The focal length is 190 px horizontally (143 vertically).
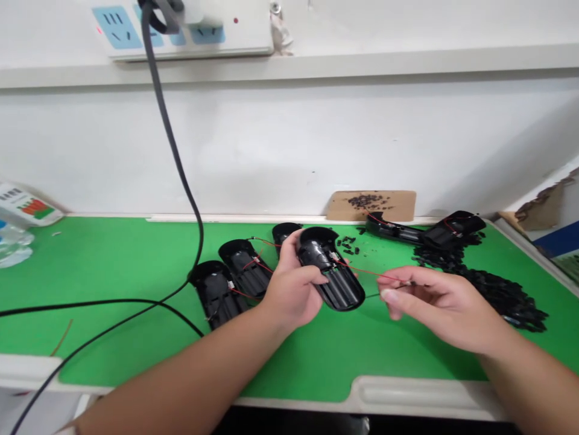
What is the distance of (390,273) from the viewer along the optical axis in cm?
20.7

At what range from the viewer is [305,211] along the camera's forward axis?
1.535 ft

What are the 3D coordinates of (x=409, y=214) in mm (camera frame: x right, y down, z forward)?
(266, -10, 426)

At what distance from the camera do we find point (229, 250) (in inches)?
14.11

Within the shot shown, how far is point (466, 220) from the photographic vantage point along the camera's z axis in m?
0.40

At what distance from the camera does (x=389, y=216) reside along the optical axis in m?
0.43

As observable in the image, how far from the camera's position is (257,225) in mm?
469

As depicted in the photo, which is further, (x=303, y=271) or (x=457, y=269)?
(x=457, y=269)

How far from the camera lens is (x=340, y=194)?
413mm

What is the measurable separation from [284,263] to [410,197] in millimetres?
335

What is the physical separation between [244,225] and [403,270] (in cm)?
35.9

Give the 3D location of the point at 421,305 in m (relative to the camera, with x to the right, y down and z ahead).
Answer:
(0.121, 0.107, 0.175)

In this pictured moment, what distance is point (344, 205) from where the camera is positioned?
423 mm

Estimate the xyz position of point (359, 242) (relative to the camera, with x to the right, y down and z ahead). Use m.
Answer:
(0.143, 0.068, 0.393)

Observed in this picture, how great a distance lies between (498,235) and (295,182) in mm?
453

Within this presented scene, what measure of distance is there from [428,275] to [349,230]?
0.781 ft

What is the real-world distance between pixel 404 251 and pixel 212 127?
17.47 inches

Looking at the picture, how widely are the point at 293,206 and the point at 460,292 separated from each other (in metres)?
0.34

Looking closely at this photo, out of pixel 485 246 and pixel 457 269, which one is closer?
pixel 457 269

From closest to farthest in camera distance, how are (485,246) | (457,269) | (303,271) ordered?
(303,271)
(457,269)
(485,246)

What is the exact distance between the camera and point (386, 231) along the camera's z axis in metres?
0.41

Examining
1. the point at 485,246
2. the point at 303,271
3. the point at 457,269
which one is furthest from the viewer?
the point at 485,246
